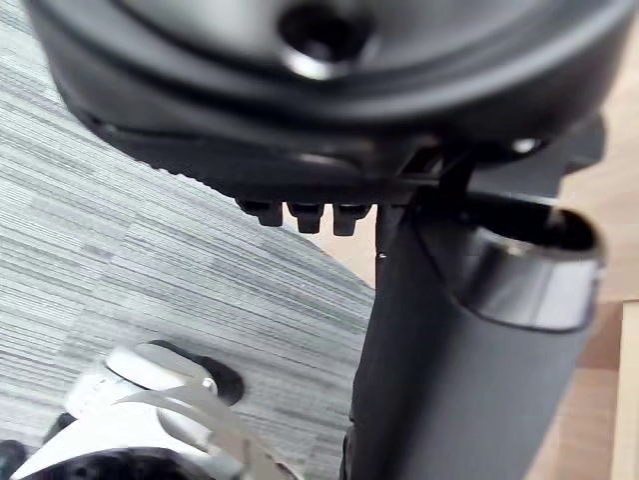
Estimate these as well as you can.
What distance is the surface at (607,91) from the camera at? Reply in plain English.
The camera sees the surface at (607,91) at a depth of 4.7 cm.

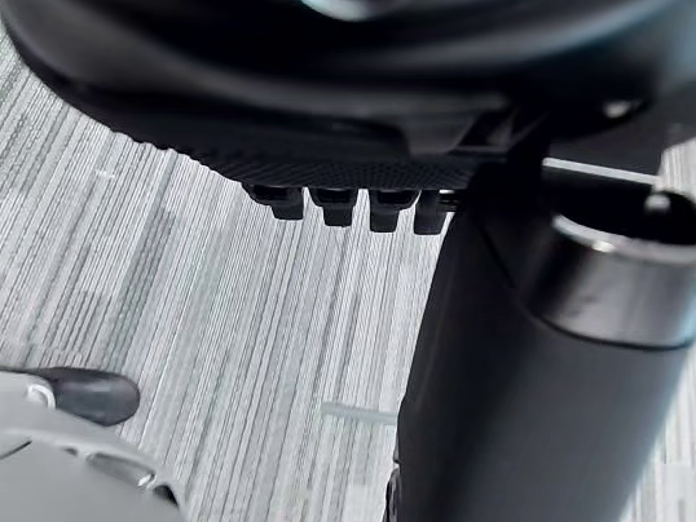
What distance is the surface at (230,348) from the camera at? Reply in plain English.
The camera sees the surface at (230,348) at a depth of 57.1 cm.

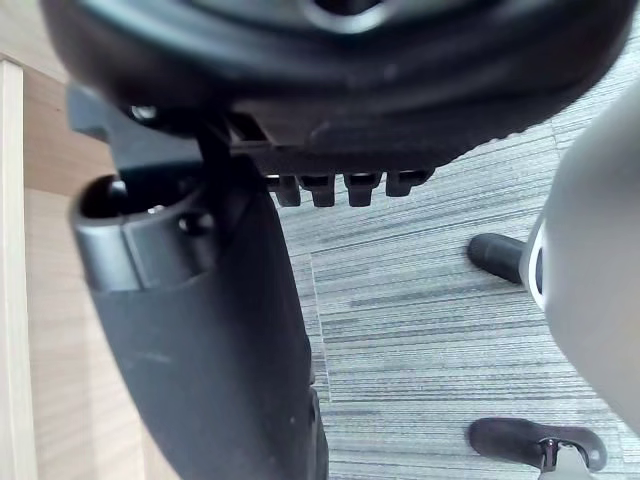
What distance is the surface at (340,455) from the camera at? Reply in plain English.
The camera sees the surface at (340,455) at a depth of 61.7 cm.

